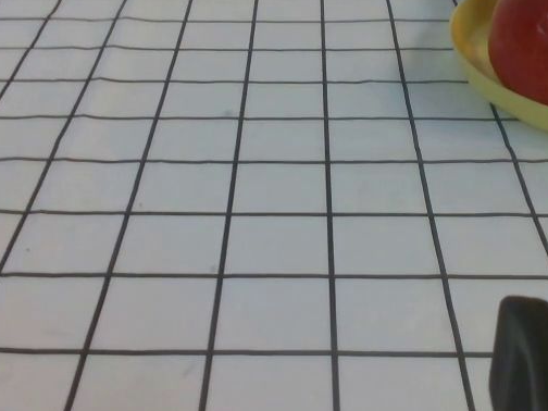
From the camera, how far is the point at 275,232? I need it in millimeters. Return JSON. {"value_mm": 307}
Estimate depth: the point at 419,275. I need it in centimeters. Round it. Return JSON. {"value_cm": 28}
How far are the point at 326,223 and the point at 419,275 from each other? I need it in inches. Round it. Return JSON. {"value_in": 2}
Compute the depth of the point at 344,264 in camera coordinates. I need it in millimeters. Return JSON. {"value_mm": 290}
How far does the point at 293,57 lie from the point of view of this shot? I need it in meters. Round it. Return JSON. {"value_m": 0.42}
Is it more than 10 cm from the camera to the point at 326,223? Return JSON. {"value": true}
